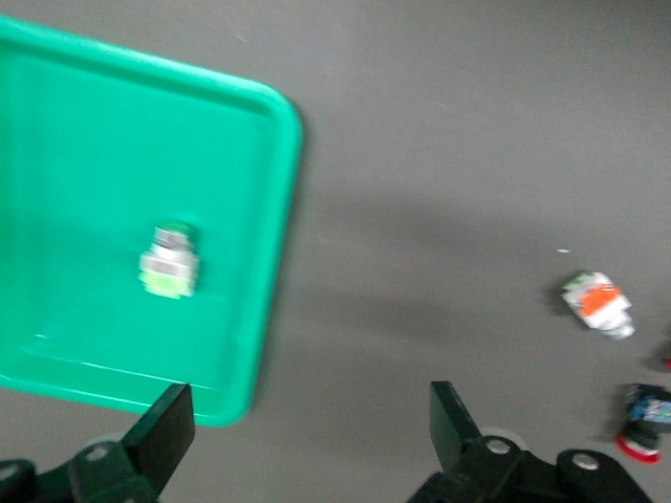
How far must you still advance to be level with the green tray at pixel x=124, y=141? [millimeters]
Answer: 189
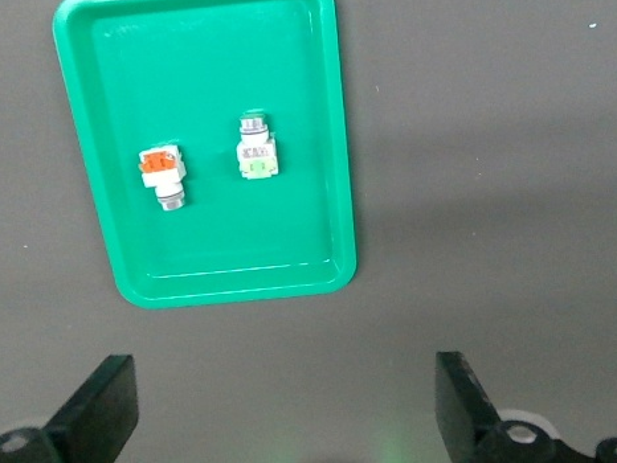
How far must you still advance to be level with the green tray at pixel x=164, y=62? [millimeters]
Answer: 362
